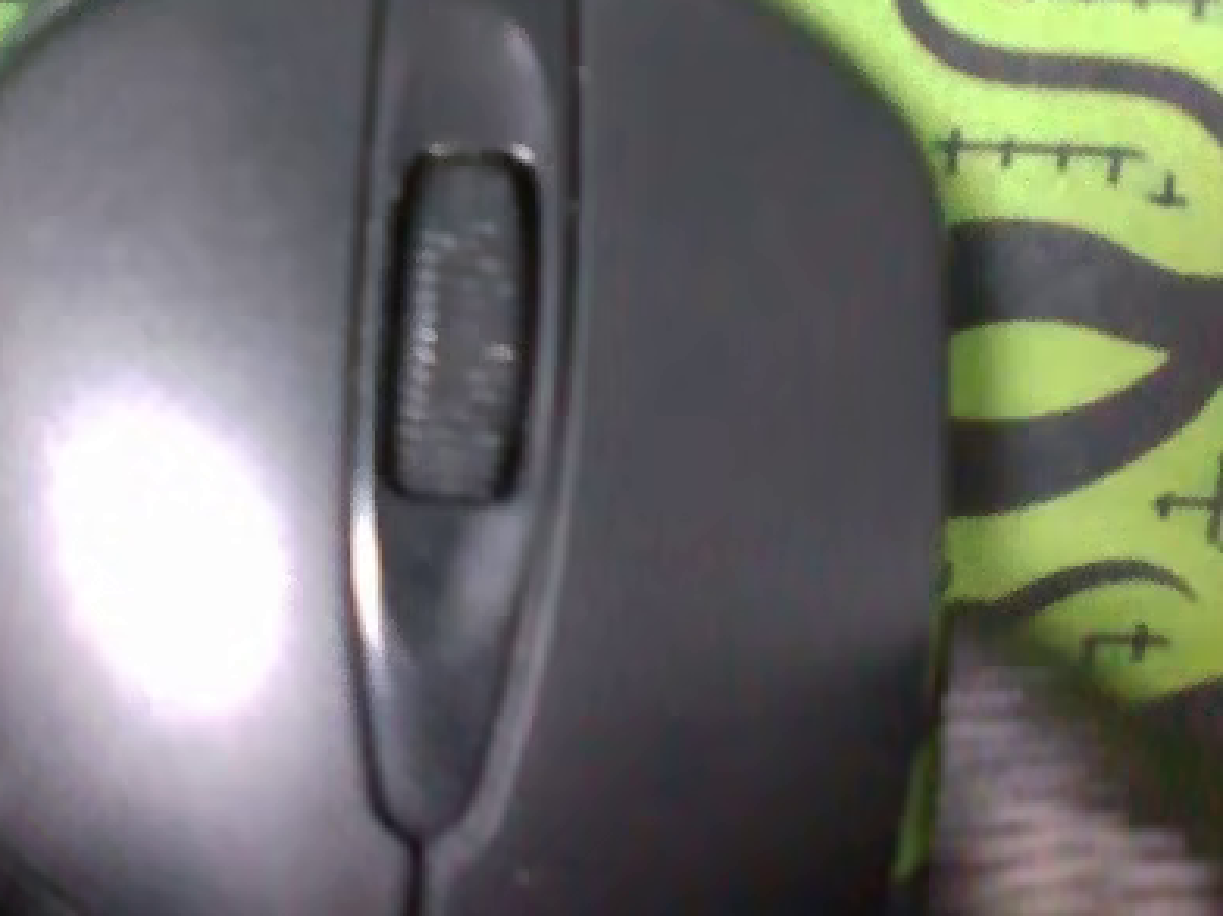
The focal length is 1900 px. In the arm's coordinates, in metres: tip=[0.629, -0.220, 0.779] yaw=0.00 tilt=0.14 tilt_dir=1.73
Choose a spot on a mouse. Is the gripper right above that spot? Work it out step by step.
Mouse: pixel (423, 517)
Spot straight below the gripper: (373, 746)
Gap right in the picture ≈ 0.002 m
Gap up in the picture ≈ 0.021 m
Picture right, in the arm's axes = (cos(yaw), sin(yaw)) = (cos(0.00), sin(0.00)) = (1.000, 0.000)
Picture up, in the arm's axes = (-sin(yaw), cos(yaw)) = (0.000, 1.000)
Move = gap right × picture right + gap up × picture up = 0.002 × (1.000, 0.000) + 0.021 × (0.000, 1.000) = (0.002, 0.021) m
Goal = tip + move = (0.629, -0.220) + (0.002, 0.021) = (0.631, -0.199) m
Distance to move = √(0.002² + 0.021²) = 0.021 m
Lined up (within 0.02 m)? 0.021 ≥ 0.02, so no
